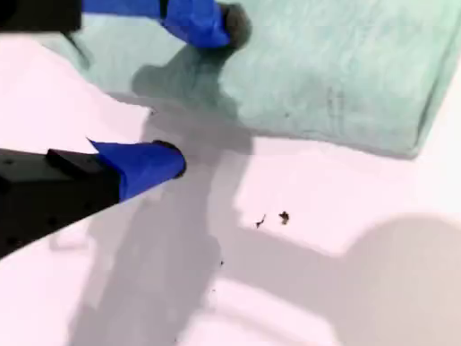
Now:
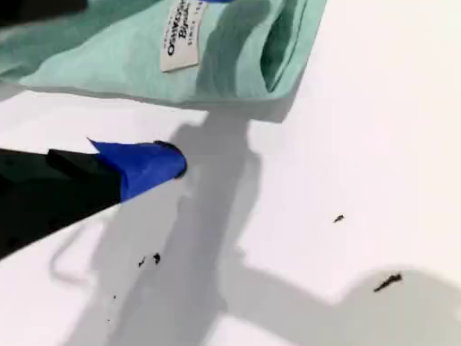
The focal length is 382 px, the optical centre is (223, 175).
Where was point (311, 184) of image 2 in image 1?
out of view
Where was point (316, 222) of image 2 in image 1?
out of view
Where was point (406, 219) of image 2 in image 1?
out of view
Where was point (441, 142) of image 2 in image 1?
out of view
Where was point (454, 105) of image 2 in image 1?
out of view
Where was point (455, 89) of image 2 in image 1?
out of view
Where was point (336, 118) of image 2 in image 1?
out of view
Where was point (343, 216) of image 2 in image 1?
out of view
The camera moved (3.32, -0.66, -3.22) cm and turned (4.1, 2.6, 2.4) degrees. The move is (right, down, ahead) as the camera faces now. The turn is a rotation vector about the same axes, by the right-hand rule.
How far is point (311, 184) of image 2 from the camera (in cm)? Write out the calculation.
In image 1: out of view, so can't triangulate
Depth: about 12.2 cm
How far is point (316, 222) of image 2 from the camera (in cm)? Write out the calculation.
In image 1: out of view, so can't triangulate
Depth: about 12.0 cm
